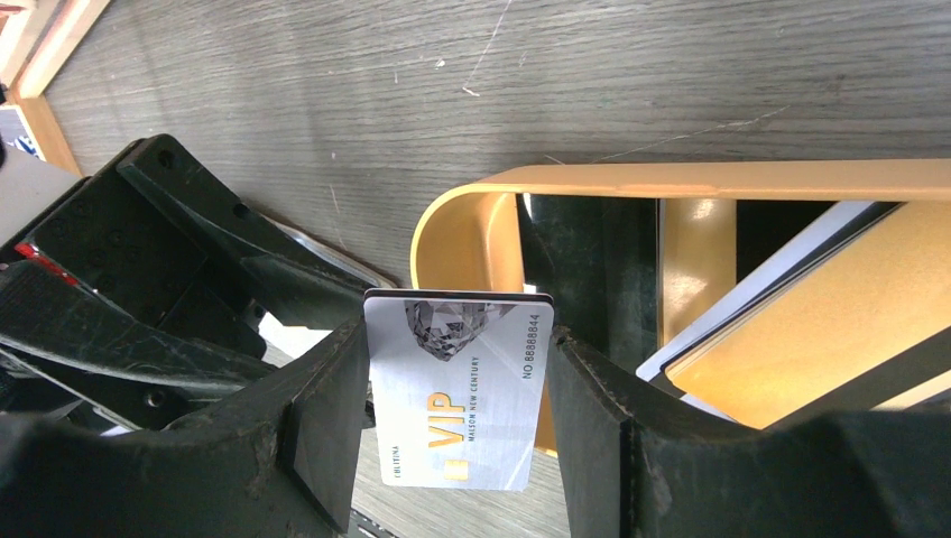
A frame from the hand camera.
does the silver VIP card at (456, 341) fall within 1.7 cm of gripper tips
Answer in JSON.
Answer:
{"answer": true}
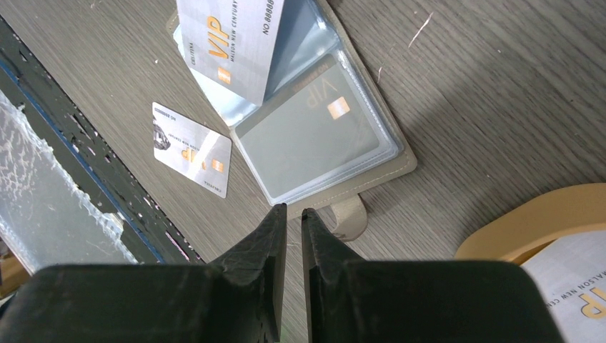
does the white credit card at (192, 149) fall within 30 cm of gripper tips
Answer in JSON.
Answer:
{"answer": true}
